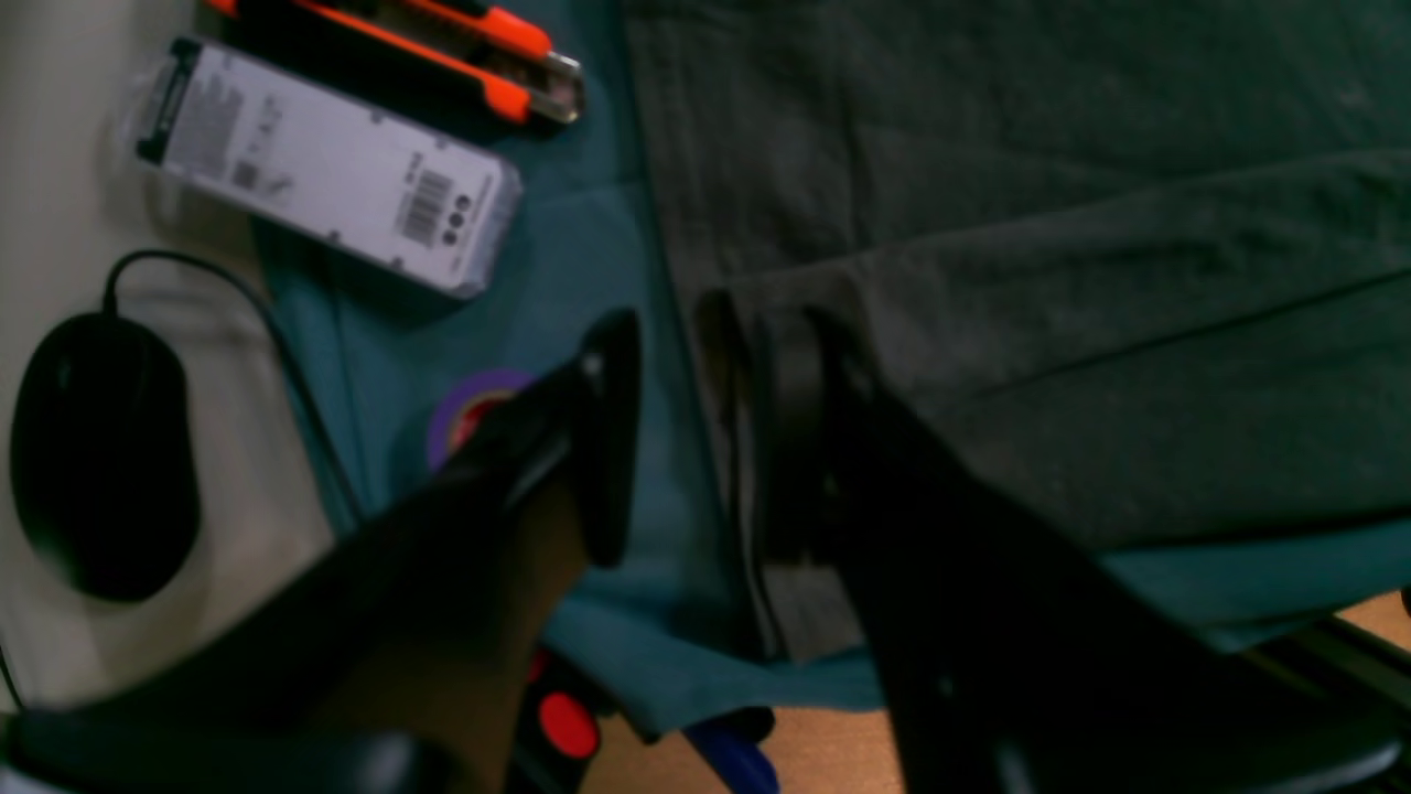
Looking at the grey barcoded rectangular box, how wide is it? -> roughly 4.8 centimetres
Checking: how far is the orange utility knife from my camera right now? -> roughly 19.9 centimetres
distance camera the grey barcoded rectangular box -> roughly 19.7 centimetres
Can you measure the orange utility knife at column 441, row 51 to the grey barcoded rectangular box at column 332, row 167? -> roughly 5.3 centimetres
